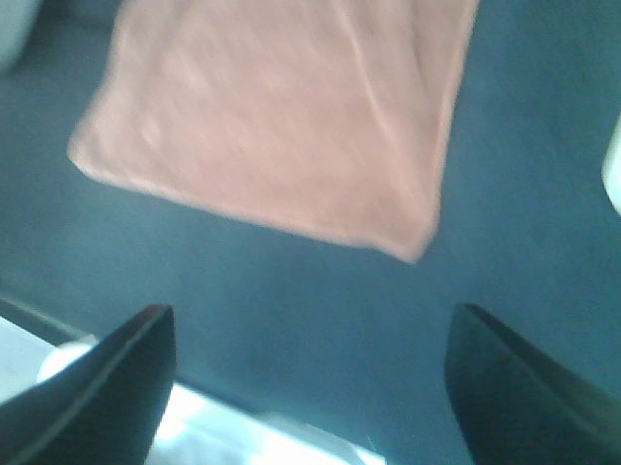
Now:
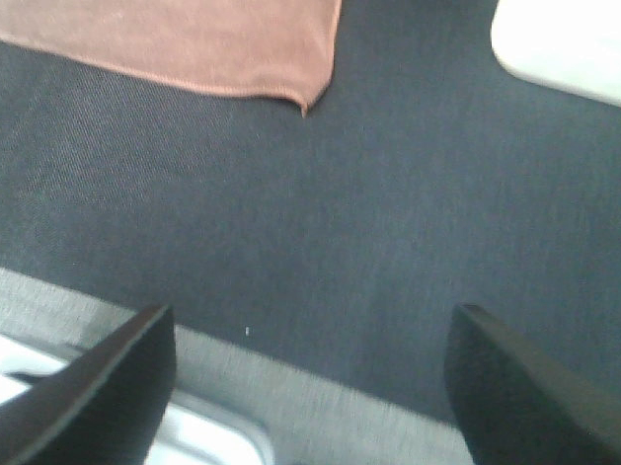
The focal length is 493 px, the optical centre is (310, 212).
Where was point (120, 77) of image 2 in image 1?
[249, 226]
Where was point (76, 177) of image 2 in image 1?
[225, 317]
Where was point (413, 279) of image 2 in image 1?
hidden
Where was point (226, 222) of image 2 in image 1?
[348, 362]
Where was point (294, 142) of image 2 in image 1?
[404, 290]
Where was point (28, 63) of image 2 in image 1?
[174, 214]
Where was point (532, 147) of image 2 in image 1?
out of view
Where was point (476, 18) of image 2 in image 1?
[591, 157]
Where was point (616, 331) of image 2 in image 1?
out of view
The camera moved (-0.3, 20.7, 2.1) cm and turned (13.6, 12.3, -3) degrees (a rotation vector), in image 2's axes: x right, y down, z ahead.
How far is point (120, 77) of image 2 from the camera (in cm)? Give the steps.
Same point in image 1: (249, 226)
Lens distortion: small
Corrected for the turn = (249, 226) rotated by (-13.6, -12.3, 3) degrees = (128, 344)
Shift in y = 344 - 77 = 267 px
Pixels from centre = 344 - 212 = 132 px
Depth = (focal length · move down - pixels from centre · move ahead) / shift = (493 · 20.7 - 132 · 2.1) / 267 = (10205.1 - 277.2) / 267 = 9927.9 / 267 = 37.2 cm
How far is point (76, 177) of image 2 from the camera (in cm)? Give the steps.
Same point in image 1: (225, 317)
Lens distortion: small
Corrected for the turn = (225, 317) rotated by (-13.6, -12.3, 3) degrees = (87, 453)
Shift in y = 453 - 177 = 276 px
Pixels from centre = 453 - 212 = 241 px
Depth = (focal length · move down - pixels from centre · move ahead) / shift = (493 · 20.7 - 241 · 2.1) / 276 = (10205.1 - 506.1) / 276 = 9699 / 276 = 35.1 cm
